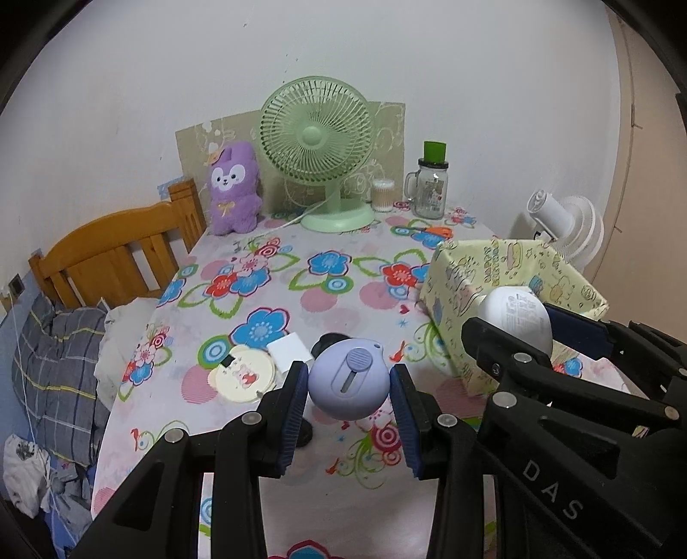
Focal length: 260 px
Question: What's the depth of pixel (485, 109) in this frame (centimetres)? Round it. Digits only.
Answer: 52

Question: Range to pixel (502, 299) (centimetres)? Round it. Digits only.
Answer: 12

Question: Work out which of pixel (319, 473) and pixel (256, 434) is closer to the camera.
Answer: pixel (256, 434)

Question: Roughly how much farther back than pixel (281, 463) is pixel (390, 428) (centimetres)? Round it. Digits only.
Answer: 16

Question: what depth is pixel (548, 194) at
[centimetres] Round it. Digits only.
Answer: 56

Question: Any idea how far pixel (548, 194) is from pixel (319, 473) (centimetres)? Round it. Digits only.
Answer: 86

